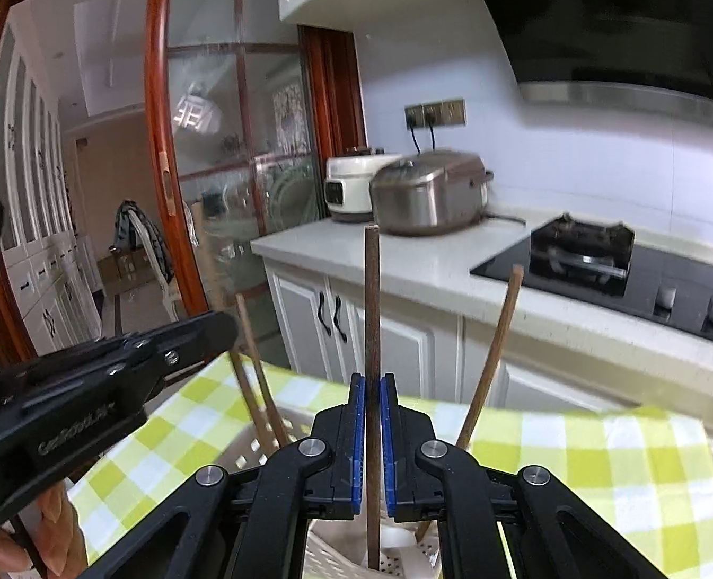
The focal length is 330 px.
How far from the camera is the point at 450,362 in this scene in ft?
1.938

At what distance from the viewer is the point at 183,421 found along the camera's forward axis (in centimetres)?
41.4

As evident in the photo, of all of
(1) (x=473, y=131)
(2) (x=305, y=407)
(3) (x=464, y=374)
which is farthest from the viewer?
(1) (x=473, y=131)

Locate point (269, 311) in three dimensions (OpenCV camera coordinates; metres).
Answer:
(-0.374, 0.090, 1.366)

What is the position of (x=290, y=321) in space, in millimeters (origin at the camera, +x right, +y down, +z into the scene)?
(-222, 106, 1090)

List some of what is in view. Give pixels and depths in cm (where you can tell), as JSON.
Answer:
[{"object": "basket", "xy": [364, 575], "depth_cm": 13.9}, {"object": "white spoon", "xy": [423, 559]}]

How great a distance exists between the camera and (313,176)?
4.557ft

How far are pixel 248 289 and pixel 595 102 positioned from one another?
4.427 ft

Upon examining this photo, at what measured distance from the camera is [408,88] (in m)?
1.057

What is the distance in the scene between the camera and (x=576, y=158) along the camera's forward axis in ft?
2.365

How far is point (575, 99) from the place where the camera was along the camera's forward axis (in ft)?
1.979

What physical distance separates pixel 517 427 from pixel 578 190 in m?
0.762

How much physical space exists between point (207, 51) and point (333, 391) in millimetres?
1241

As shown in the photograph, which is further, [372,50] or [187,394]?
[372,50]

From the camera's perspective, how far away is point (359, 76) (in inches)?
47.23

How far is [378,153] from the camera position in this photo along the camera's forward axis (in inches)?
42.42

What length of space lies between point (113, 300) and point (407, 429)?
475.4 centimetres

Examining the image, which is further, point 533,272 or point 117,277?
point 117,277
